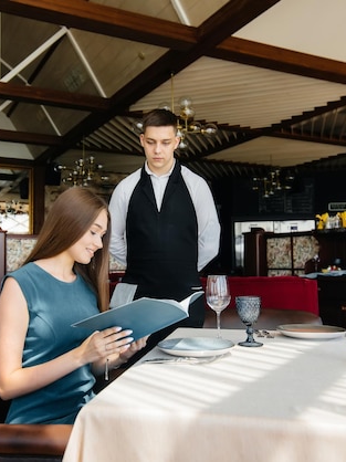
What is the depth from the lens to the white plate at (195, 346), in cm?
136.1
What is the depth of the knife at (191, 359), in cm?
124.1
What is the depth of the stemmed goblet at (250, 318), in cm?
153.3
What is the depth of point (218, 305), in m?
1.557
